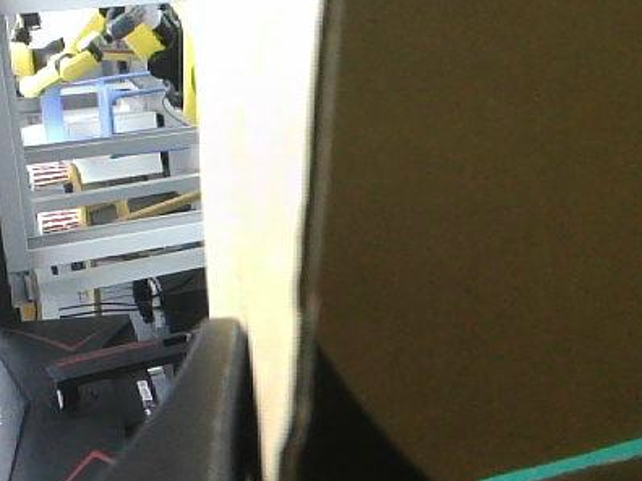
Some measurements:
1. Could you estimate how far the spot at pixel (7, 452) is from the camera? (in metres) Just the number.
2.914
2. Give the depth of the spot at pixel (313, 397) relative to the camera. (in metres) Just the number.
0.092
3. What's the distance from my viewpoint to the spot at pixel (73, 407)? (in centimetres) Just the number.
328.1
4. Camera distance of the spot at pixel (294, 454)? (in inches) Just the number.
3.3
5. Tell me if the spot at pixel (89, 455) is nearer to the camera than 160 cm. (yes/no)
no
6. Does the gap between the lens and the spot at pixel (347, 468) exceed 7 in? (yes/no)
no
